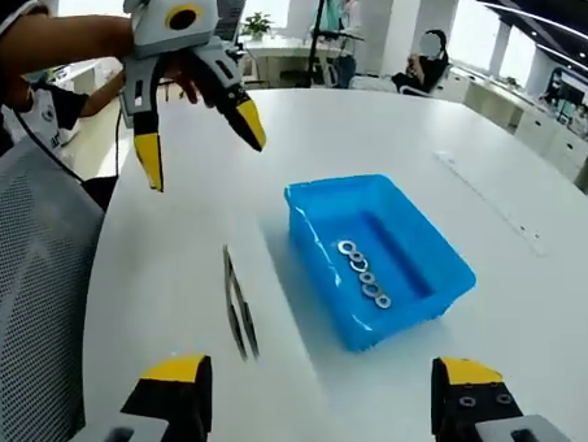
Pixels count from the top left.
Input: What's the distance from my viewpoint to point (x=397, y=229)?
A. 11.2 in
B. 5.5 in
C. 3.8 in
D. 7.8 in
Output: A
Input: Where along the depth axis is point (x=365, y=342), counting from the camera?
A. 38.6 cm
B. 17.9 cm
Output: B
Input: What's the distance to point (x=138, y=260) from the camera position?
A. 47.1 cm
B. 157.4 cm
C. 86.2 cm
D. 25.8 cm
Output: D
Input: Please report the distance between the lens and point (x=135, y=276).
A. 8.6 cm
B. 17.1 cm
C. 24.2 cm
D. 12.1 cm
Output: C
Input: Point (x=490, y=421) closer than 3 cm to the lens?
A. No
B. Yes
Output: A
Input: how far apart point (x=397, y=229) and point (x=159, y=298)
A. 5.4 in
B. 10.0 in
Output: B
